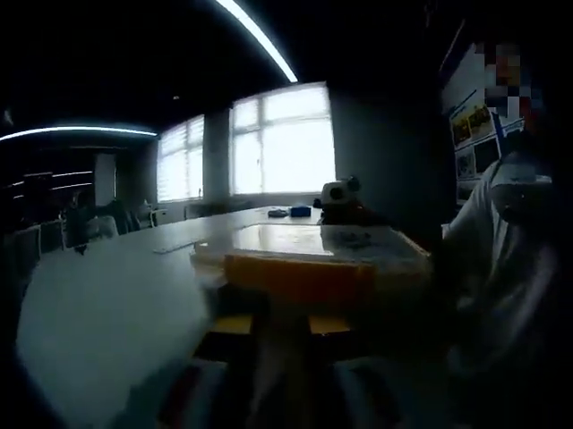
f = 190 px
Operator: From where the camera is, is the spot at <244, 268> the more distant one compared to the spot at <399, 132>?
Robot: No.
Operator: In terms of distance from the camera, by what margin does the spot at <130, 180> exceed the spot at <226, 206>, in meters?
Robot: Roughly 0.72 m.
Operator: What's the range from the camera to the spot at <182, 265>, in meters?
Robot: Roughly 0.37 m.
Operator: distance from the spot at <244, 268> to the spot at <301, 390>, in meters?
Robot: Roughly 0.11 m.
